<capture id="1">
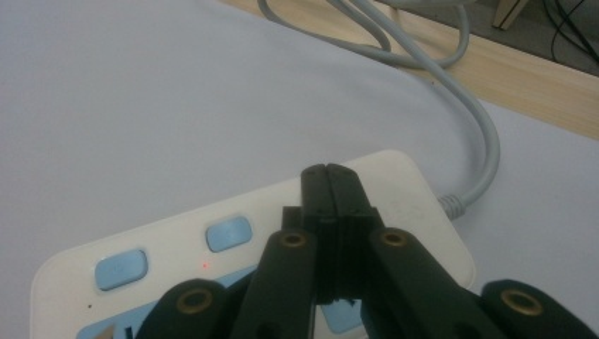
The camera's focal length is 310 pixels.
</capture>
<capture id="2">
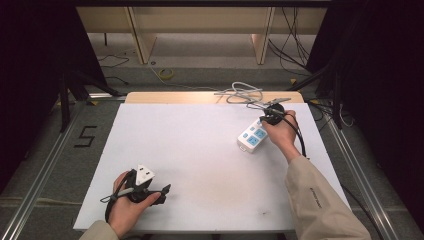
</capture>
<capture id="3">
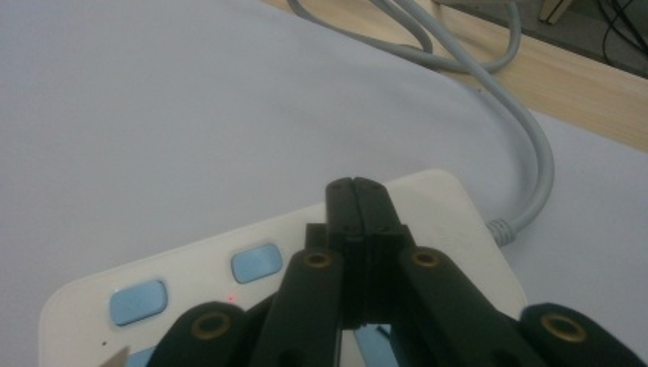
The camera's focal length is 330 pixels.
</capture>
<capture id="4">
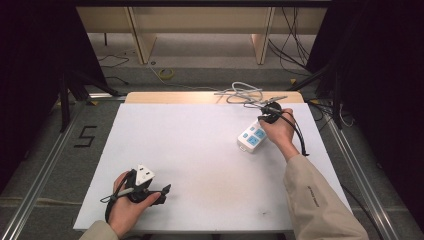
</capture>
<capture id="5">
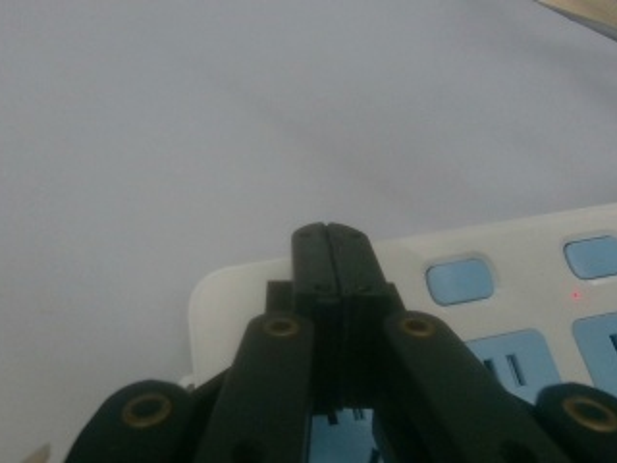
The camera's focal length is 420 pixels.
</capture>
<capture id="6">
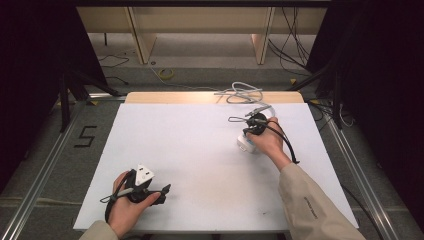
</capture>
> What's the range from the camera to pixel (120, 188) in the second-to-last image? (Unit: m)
0.152 m
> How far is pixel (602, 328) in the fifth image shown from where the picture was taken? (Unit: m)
0.115 m
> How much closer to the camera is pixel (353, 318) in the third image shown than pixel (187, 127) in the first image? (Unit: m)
0.105 m
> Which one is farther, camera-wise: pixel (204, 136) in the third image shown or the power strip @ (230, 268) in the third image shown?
pixel (204, 136) in the third image shown
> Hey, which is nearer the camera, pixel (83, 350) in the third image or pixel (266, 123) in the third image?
pixel (83, 350) in the third image
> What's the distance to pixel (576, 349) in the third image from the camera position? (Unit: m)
0.050 m
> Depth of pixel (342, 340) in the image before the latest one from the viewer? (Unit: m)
0.080 m
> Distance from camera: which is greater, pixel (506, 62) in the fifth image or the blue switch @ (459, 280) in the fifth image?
pixel (506, 62) in the fifth image
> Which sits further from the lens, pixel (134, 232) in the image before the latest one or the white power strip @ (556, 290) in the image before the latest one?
pixel (134, 232) in the image before the latest one
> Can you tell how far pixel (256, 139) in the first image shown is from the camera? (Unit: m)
0.185 m
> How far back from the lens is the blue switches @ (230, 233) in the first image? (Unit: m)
0.126 m
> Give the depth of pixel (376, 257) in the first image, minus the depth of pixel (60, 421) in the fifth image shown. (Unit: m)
-0.056 m
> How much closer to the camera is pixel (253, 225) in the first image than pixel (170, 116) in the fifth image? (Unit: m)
0.037 m
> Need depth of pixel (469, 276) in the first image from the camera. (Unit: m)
0.123 m
